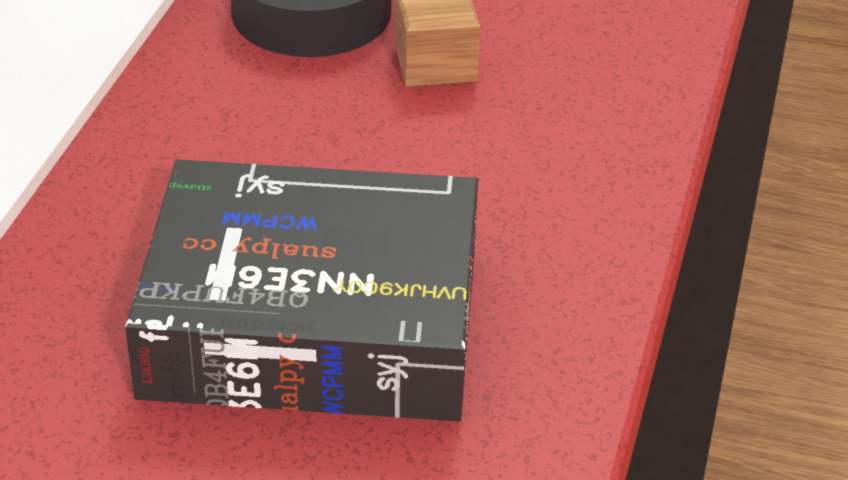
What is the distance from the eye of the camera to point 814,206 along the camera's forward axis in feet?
6.615

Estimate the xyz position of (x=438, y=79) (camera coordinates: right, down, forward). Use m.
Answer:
(0.005, -0.054, 0.581)

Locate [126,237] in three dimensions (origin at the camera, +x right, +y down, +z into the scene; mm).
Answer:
(-90, -1, 520)

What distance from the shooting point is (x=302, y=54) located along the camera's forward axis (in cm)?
59.4

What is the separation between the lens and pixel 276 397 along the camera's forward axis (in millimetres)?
463

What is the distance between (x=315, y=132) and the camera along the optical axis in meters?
0.562

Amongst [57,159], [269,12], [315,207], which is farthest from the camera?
[269,12]

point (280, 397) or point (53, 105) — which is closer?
point (280, 397)

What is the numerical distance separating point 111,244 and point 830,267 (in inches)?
59.89

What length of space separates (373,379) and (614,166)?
136 millimetres

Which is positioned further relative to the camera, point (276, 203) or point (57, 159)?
point (57, 159)

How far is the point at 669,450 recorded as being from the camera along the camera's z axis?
1405mm

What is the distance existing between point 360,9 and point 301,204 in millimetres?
123

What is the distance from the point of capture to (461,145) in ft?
1.832

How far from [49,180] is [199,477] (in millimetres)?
136

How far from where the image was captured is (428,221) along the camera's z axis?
484 mm

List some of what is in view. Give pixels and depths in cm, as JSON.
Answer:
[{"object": "cube", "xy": [437, 41], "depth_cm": 57.1}]

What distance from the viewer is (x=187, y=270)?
1.529ft
